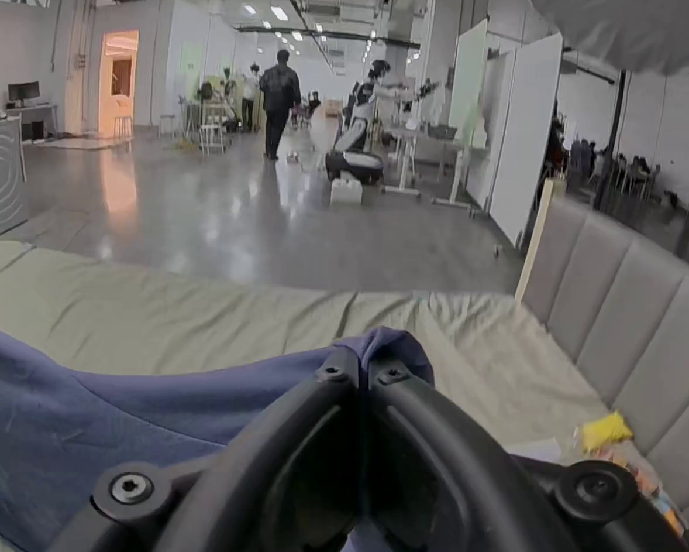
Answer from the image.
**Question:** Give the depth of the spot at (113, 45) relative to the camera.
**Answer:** 475.7 centimeters.

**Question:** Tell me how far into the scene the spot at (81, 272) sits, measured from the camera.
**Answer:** 83.3 centimeters.

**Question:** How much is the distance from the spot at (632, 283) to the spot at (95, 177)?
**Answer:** 475.1 centimeters.

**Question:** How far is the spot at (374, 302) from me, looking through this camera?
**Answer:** 92.9 centimeters.

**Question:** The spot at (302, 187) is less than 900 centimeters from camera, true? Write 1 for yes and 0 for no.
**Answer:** 1

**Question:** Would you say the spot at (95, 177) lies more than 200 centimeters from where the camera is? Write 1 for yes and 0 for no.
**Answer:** 1

